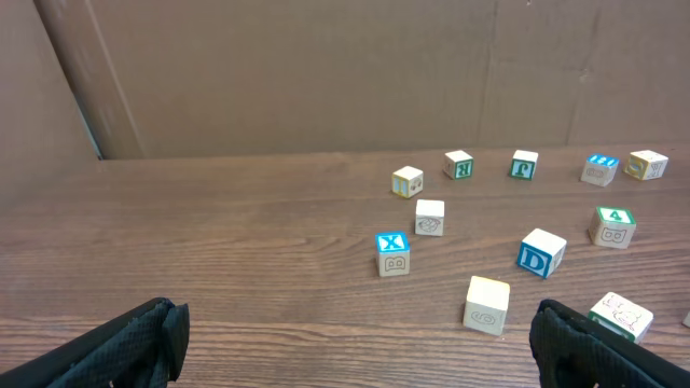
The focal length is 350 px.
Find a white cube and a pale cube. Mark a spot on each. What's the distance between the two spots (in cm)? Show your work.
White cube: pixel (429, 208), depth ≈ 38.7 cm
Pale cube: pixel (490, 291), depth ≈ 27.8 cm
Offset across the image ≈ 6.6 cm
Depth offset = 38.7 - 27.8 = 10.9 cm
Straight-line distance = √(offset across the image² + depth offset²) = √(6.6² + 10.9²) = 12.7 cm
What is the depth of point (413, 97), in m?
0.571
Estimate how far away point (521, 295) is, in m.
0.310
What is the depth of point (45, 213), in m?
0.503
